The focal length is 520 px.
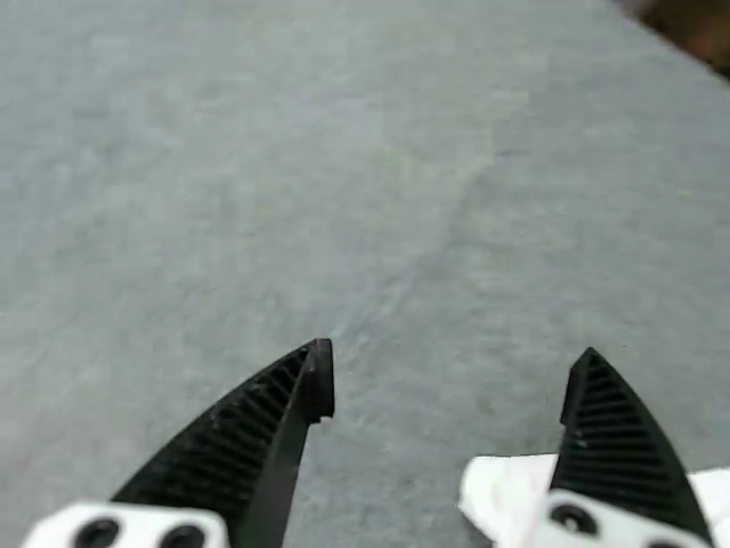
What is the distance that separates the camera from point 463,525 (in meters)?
0.31

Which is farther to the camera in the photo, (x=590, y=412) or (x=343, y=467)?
(x=343, y=467)

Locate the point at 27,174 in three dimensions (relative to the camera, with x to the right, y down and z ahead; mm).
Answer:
(-223, -64, 360)

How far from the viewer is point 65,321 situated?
0.33 metres

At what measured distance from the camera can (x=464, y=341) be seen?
340mm

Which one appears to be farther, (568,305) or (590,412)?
(568,305)

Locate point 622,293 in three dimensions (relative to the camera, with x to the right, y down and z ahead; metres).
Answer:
(0.184, 0.018, 0.356)

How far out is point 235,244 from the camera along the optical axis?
1.156 ft

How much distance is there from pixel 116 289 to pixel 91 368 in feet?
0.17

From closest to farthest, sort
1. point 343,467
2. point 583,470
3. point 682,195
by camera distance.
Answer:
point 583,470
point 343,467
point 682,195

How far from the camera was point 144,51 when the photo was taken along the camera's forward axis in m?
0.39

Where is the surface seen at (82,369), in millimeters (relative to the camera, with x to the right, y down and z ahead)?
(-166, 63, 323)

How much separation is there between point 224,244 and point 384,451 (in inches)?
6.69

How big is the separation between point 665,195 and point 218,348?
333 mm

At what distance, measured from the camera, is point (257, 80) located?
1.286 feet

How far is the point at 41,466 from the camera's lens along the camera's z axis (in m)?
0.31

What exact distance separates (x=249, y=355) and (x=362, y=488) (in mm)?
106

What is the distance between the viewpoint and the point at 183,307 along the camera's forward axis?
338mm

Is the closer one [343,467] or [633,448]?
[633,448]

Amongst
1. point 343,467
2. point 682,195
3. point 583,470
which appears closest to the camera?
point 583,470

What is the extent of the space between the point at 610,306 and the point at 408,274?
13.8cm

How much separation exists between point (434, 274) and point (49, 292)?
0.822ft

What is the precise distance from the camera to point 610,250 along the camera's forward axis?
36.5cm
